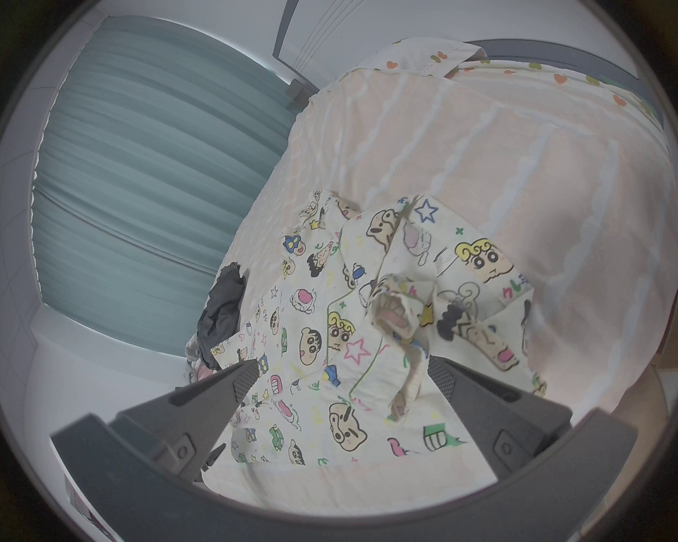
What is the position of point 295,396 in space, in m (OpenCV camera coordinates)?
(-0.057, 0.164, 0.208)

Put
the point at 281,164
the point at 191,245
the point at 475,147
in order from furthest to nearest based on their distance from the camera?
the point at 191,245 → the point at 281,164 → the point at 475,147

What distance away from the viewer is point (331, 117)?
0.300 m

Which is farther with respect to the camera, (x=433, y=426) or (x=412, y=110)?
(x=412, y=110)

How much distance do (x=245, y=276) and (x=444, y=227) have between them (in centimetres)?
63.8

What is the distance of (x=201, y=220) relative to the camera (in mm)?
1278

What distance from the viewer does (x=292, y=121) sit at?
1.190 meters

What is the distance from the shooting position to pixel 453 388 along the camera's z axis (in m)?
0.063

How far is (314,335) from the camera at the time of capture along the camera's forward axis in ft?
0.806

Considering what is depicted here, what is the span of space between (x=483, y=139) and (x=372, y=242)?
17.4 cm

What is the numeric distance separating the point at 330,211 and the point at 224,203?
4.875ft

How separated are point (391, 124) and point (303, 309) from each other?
32.2cm

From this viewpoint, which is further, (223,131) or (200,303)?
(200,303)

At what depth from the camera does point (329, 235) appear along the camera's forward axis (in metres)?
0.290

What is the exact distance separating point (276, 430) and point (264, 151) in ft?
5.346

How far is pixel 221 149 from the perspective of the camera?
1063 millimetres

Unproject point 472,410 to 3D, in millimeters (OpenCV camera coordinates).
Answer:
(51, 53, 49)

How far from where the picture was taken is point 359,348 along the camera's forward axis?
16.2 centimetres

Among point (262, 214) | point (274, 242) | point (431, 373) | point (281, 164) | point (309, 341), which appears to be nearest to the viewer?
point (431, 373)

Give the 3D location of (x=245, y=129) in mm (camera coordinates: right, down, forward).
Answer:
(-705, -1072, 1074)

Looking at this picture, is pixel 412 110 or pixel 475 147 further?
pixel 412 110

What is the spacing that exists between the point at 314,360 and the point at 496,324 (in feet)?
0.671

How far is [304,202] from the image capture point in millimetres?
417
